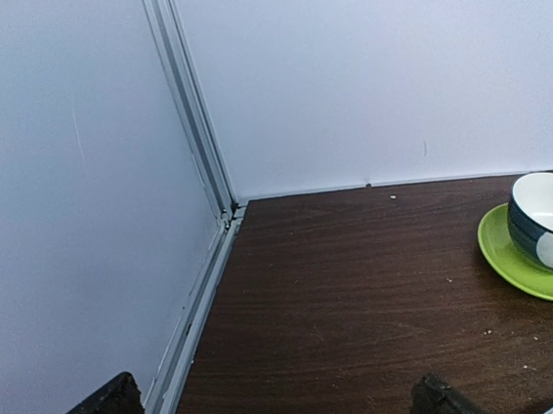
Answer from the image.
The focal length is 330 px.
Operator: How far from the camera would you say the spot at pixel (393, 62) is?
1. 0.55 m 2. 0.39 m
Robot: 2
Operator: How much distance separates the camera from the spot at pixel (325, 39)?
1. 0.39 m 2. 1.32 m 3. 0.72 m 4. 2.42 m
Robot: 1
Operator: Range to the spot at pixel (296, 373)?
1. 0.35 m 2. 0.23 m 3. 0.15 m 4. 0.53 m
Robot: 2
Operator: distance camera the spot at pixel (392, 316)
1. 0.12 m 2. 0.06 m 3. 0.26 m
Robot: 3
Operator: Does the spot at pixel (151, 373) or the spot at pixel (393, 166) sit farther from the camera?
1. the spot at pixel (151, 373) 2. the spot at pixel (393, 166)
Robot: 2
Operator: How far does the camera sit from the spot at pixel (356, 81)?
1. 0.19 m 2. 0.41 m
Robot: 2
